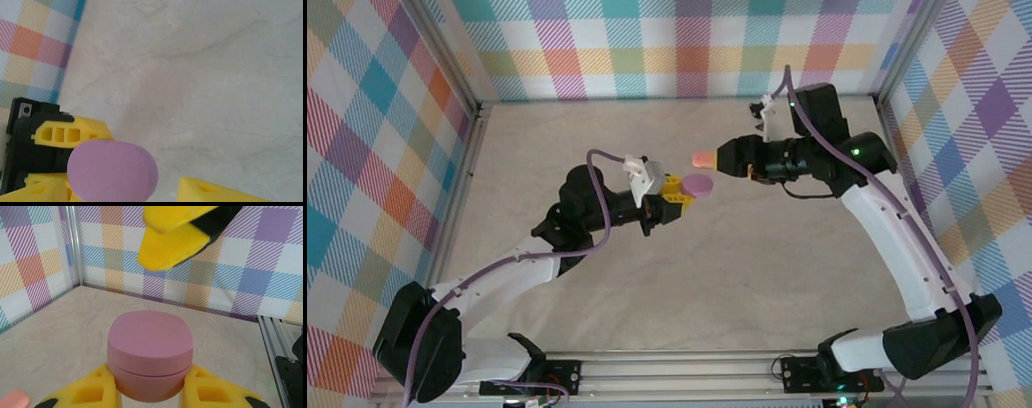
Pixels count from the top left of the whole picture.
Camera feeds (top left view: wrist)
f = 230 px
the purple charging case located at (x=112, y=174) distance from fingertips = 4.5 cm
